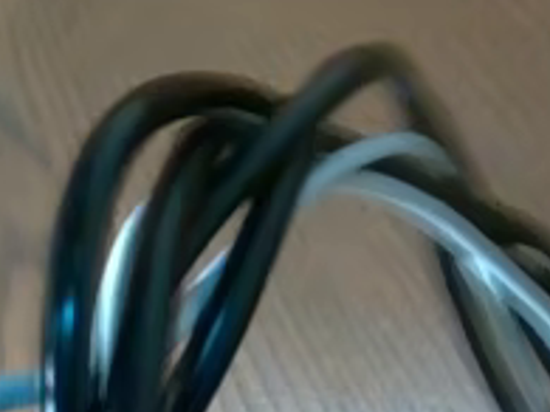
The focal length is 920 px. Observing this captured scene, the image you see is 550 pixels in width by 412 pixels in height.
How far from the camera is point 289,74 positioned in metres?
0.305

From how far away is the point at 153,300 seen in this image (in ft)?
0.294

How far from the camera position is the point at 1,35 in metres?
0.412

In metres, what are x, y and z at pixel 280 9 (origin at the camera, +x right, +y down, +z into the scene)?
(0.000, -0.065, 0.316)

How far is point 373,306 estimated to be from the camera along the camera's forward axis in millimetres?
263

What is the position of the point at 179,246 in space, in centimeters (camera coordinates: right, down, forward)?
(-1.0, 0.4, 9.3)

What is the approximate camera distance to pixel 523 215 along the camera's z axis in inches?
9.74

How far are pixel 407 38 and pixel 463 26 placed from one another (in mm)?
17

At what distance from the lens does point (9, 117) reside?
0.389 metres

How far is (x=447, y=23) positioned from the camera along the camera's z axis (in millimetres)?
278

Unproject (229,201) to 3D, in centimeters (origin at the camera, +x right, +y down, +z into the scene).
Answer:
(-0.5, 0.0, 10.0)

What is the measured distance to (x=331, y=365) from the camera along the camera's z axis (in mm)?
264

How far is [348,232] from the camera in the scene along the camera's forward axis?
0.275m
